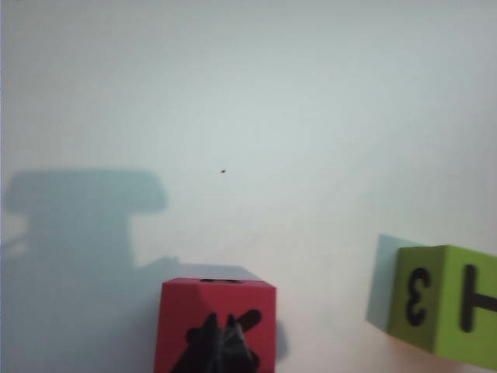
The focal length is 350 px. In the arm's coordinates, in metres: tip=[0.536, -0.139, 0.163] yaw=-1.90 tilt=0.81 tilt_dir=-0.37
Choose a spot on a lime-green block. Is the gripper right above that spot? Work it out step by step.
Lime-green block: at (444, 299)
Where the gripper would land: (228, 311)
Error right in the image ≈ 0.099 m
Error up in the image ≈ 0.010 m
Image right, in the arm's axes = (cos(yaw), sin(yaw)) = (cos(-1.90), sin(-1.90)) = (-0.323, -0.946)
Image up, in the arm's axes = (-sin(yaw), cos(yaw)) = (0.946, -0.323)
Move = error right × image right + error up × image up = 0.099 × (-0.323, -0.946) + 0.010 × (0.946, -0.323) = (-0.023, -0.097) m
Target = tip + move = (0.536, -0.139) + (-0.023, -0.097) = (0.513, -0.236) m
Distance to move = √((-0.023)² + (-0.097)²) = 0.100 m
Lined up (within 0.02 m)? 0.100 ≥ 0.02, so no
